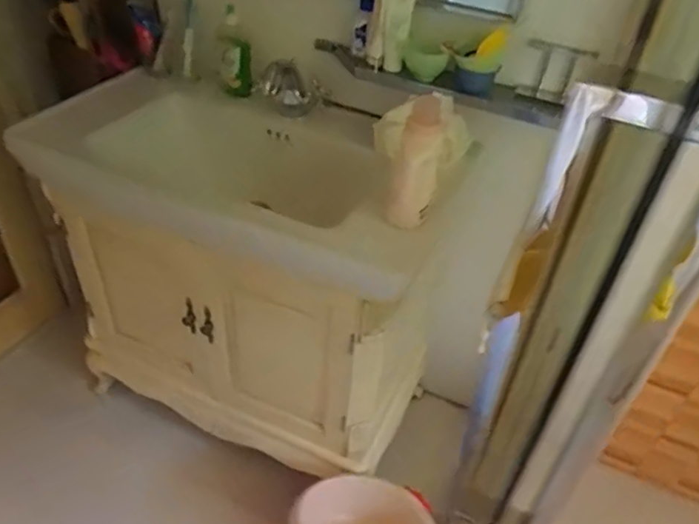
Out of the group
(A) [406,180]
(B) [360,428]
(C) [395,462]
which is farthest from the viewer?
(C) [395,462]

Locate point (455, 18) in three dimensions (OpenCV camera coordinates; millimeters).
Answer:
(186, -431, 1022)

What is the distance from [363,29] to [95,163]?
0.647 meters

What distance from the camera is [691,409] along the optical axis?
140.0 centimetres

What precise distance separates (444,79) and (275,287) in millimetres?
539

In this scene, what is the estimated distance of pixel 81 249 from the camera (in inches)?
55.97

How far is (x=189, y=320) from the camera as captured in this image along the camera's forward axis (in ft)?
4.198

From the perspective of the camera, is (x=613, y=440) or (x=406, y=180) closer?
(x=406, y=180)

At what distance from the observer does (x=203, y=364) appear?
58.56 inches

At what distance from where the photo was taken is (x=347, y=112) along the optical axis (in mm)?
1282

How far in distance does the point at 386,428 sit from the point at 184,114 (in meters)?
0.873

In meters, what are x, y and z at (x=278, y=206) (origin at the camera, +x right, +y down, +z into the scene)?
(-0.171, -0.133, 1.402)

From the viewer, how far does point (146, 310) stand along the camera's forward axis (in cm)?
146.5

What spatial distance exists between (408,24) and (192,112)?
1.672 feet

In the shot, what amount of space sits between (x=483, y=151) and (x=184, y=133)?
2.165 ft

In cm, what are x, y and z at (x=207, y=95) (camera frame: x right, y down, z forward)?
(-31.8, -37.3, 130.3)

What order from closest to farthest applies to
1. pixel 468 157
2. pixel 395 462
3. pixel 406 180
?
pixel 406 180 → pixel 468 157 → pixel 395 462

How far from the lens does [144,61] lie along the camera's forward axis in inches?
57.29

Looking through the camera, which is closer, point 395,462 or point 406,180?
point 406,180

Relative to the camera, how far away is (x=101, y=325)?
60.50 inches

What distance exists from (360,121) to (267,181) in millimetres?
264

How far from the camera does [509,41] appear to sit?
105.8cm

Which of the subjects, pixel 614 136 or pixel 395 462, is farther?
pixel 395 462
